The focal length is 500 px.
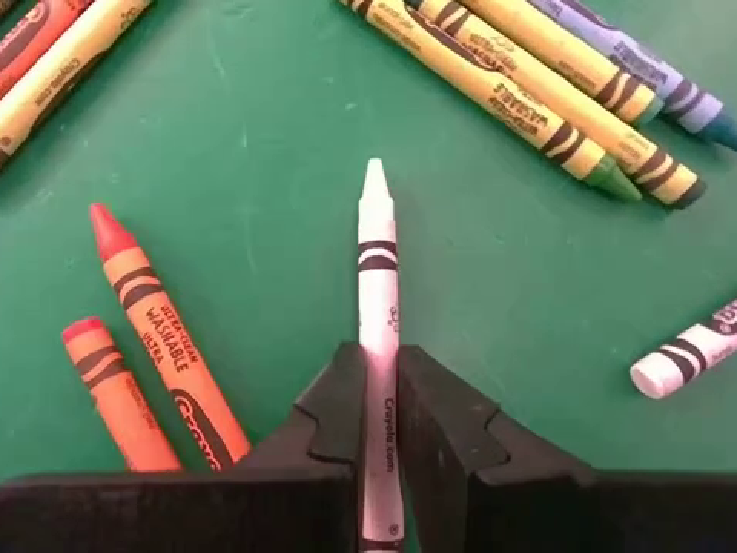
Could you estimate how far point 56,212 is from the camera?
10.9 centimetres

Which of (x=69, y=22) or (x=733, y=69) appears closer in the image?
(x=69, y=22)

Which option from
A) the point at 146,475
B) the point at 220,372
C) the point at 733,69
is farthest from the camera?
the point at 733,69

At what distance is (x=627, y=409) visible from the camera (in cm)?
11.4

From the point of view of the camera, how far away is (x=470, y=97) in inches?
4.86

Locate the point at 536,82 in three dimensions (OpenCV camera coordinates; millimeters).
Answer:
(40, -46, 121)

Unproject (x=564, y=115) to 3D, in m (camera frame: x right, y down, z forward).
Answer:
(0.046, -0.038, 0.122)

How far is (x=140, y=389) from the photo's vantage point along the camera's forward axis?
0.340 feet

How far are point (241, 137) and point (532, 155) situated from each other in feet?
0.23

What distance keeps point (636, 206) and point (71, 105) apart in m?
0.14

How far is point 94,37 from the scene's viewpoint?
0.11m

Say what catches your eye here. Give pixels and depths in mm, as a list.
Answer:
- crayons [378,324]: 104 mm
- matt green tabletop [243,140]: 117 mm

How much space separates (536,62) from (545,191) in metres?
0.03

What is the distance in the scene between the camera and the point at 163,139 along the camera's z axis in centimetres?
11.5

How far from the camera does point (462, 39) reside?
0.401 ft

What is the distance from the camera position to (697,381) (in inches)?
4.61

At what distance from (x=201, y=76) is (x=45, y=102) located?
3.6cm

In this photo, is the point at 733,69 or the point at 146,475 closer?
the point at 146,475
